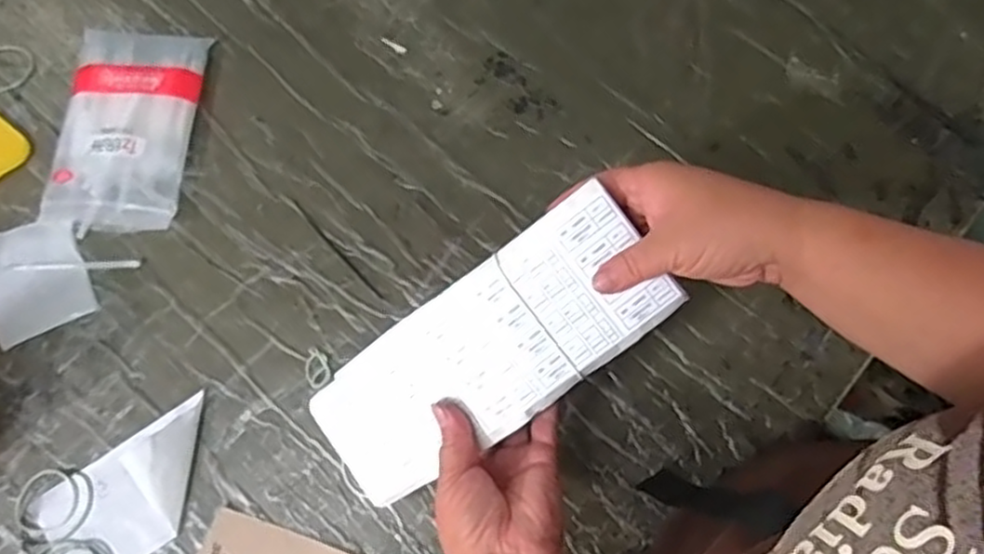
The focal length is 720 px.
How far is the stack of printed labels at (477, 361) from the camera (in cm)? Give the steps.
Edge pixels: (341, 460), (640, 237)
Real size ≈ 23.7 cm
Apparent size = √((640 − 341)² + (460 − 237)²) = 373 px
Distance from the camera = focal length × real size / apparent size = 720 × 23.7 / 373 = 45.7 cm
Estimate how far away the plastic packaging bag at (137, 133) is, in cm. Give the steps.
Edge pixels: (147, 34), (103, 231)
Real size ≈ 17.1 cm
Apparent size = √((147 − 103)² + (231 − 34)²) = 202 px
Distance from the camera = focal length × real size / apparent size = 720 × 17.1 / 202 = 61.0 cm
